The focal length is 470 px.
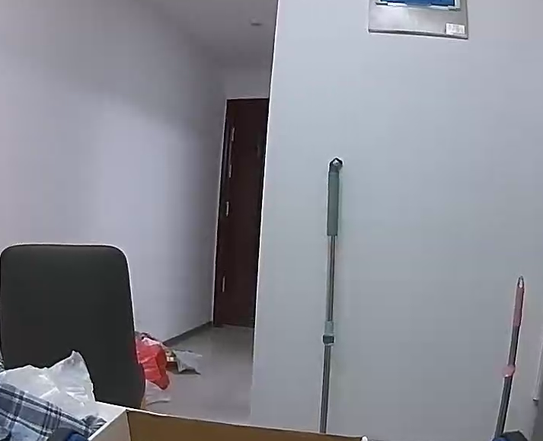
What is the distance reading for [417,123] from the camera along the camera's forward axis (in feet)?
4.609

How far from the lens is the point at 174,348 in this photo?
3536 mm

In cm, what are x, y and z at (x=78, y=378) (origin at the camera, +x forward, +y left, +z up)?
(52.9, 24.5, -19.0)

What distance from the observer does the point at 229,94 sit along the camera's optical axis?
444.9 centimetres

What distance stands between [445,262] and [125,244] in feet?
7.133

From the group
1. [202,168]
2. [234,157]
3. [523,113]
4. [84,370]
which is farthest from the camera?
[234,157]

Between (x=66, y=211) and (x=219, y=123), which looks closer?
(x=66, y=211)

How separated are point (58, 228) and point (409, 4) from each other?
196.5 cm

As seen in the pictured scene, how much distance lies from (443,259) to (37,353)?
118.7 cm

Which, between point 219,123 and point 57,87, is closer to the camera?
point 57,87

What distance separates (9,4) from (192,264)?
264.3cm

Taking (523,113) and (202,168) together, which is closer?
(523,113)

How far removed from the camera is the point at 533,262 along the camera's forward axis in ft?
4.193

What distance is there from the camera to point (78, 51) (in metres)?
2.356

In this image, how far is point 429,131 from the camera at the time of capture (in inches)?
54.82

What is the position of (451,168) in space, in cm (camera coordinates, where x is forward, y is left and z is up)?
(136.8, -55.1, 17.3)

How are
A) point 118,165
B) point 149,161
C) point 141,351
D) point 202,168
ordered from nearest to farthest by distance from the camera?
point 141,351 → point 118,165 → point 149,161 → point 202,168

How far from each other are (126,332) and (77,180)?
1.523m

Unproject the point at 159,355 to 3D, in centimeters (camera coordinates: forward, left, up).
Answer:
(255.7, 64.9, -75.9)

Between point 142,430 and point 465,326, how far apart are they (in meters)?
1.168

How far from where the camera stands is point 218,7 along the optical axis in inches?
119.22

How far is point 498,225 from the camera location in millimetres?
1317

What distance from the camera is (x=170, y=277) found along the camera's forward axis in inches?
141.18
